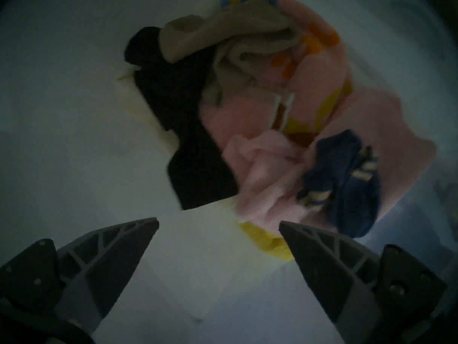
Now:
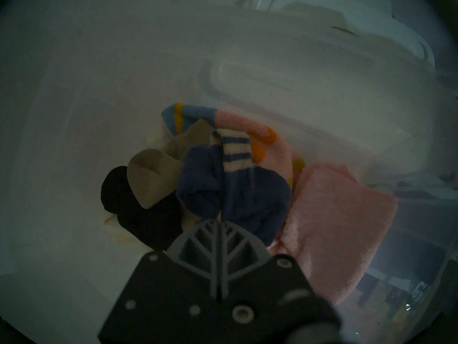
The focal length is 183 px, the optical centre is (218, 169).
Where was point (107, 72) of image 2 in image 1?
out of view
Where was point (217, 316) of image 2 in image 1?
on the gripper
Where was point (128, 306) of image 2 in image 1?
on the gripper
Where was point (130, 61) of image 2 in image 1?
out of view
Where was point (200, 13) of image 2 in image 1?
out of view
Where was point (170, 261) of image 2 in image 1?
on the gripper
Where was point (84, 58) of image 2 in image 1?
out of view
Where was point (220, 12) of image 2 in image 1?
out of view
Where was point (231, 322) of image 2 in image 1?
on the gripper
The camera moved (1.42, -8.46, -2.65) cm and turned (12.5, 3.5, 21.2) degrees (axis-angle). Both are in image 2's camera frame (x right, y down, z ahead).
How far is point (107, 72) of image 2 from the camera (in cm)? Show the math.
In image 1: out of view, so can't triangulate
Estimated depth ~ 41.8 cm
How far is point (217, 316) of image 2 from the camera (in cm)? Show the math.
In image 1: it moves with the camera, so can't triangulate
Estimated depth ~ 4.8 cm
